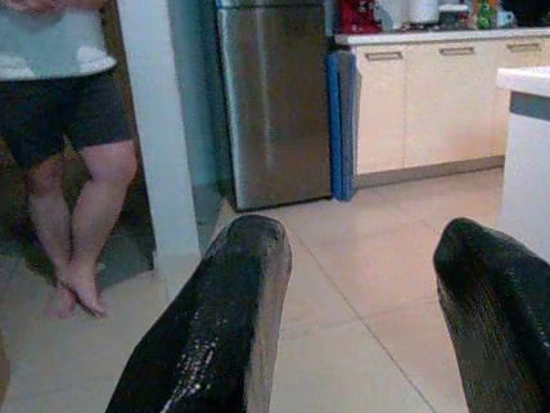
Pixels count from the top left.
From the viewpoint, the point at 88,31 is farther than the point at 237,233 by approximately 130.1 cm.
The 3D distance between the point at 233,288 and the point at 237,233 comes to 1.6 cm.
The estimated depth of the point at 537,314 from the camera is 6.6 cm.
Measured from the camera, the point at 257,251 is 8.0 cm away.
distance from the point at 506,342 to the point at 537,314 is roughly 0.6 cm
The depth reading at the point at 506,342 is 6.8 cm.
